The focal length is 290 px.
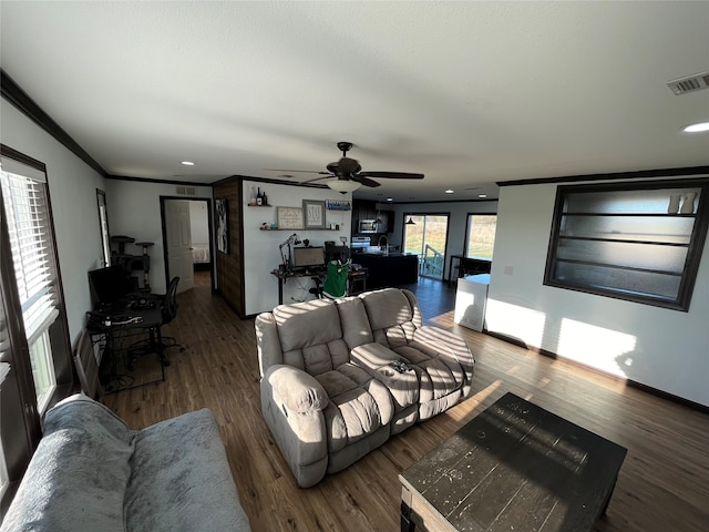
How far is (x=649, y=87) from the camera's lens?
1.26 m

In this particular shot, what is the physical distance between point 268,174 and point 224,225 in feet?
5.14

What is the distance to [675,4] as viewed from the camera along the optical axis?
803 millimetres

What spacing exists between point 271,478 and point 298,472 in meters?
0.27

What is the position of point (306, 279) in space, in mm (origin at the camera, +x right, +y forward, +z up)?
(-904, 5371, -260)

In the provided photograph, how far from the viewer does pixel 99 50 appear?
1.12 meters

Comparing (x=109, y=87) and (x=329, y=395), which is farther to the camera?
(x=329, y=395)

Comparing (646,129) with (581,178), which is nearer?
(646,129)

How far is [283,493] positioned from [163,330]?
354 cm

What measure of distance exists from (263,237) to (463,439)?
4.10 metres

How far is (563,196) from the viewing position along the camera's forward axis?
379 cm

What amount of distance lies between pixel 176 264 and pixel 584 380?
7.09 m

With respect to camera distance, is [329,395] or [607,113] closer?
[607,113]

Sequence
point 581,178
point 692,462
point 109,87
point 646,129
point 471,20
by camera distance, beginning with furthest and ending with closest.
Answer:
point 581,178
point 692,462
point 646,129
point 109,87
point 471,20

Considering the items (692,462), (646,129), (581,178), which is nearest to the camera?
(646,129)

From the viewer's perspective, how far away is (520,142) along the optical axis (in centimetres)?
221

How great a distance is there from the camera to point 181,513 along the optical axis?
51.1 inches

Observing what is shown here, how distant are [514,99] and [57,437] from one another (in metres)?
2.71

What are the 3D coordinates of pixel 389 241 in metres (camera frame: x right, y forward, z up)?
(1.23, 10.13, 0.88)

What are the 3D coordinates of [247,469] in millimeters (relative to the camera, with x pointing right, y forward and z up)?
(-760, 2037, -1446)

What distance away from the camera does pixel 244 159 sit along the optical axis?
10.4ft

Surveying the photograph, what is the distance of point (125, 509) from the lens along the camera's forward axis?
1.33 m

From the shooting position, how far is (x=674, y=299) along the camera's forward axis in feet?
10.1
